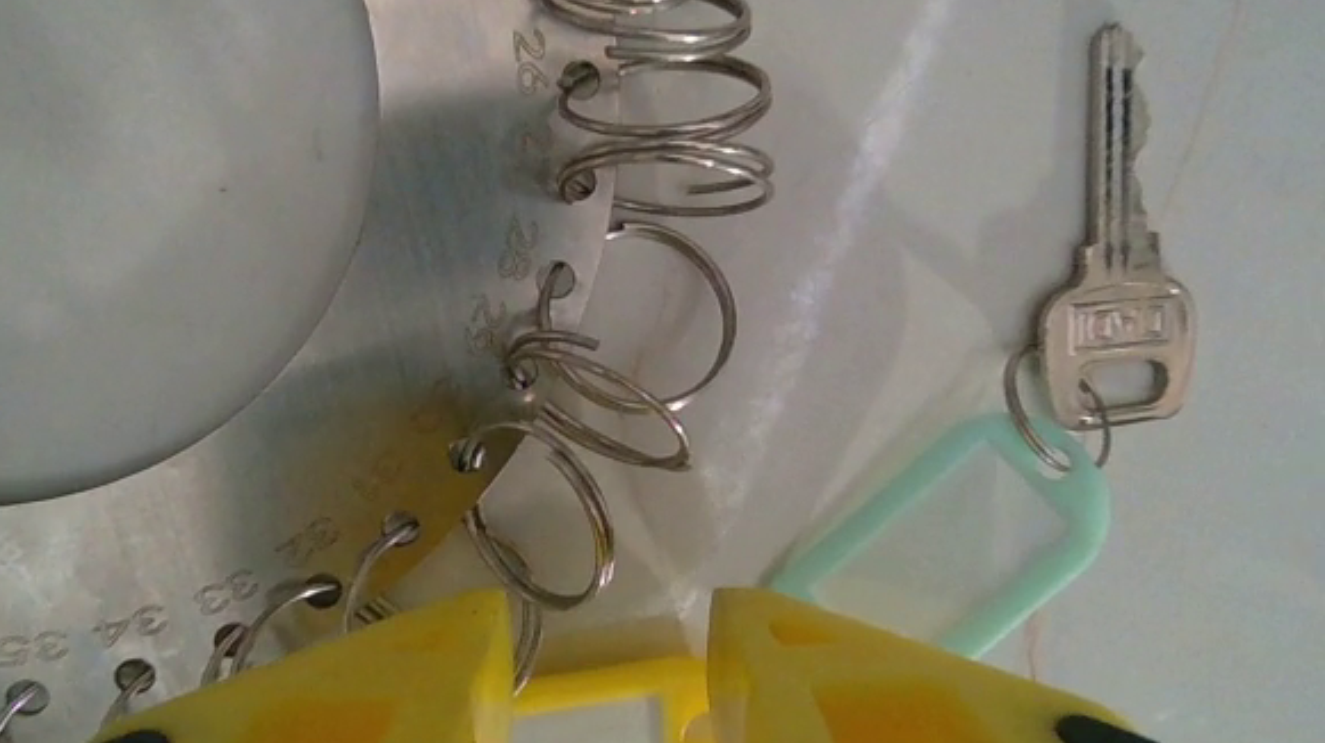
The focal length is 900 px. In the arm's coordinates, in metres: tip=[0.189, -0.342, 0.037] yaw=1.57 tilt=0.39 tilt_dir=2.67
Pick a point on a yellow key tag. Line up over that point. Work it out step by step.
Yellow key tag: at (596, 675)
Going straight down, the gripper lands at: (583, 565)
Gap right in the image ≈ 0.001 m
Gap up in the image ≈ -0.014 m
Image right, in the arm's axes = (cos(yaw), sin(yaw)) = (cos(1.57), sin(1.57)) = (0.001, 1.000)
Image up, in the arm's axes = (-sin(yaw), cos(yaw)) = (-1.000, 0.001)
Move = gap right × image right + gap up × image up = 0.001 × (0.001, 1.000) + (-0.014) × (-1.000, 0.001) = (0.014, 0.001) m
New position = tip + move = (0.189, -0.342) + (0.014, 0.001) = (0.203, -0.341) m
Distance to move = √(0.014² + 0.001²) = 0.014 m
Lined up before the move (within 0.02 m)? 0.014 < 0.02, so yes
